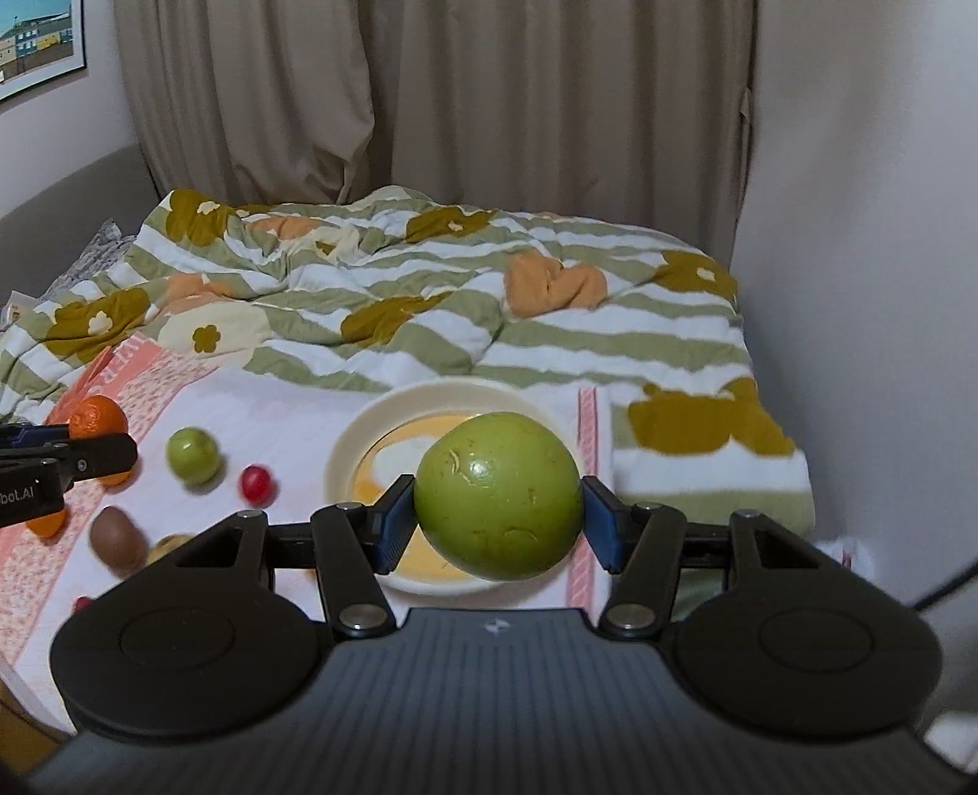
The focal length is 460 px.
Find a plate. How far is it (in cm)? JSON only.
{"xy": [459, 399], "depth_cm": 40.7}
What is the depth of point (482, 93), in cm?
117.4
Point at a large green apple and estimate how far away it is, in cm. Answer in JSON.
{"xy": [497, 487], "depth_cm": 11.4}
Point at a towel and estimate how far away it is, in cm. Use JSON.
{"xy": [266, 421], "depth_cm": 41.2}
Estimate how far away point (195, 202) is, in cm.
104.4
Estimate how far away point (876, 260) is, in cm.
53.1
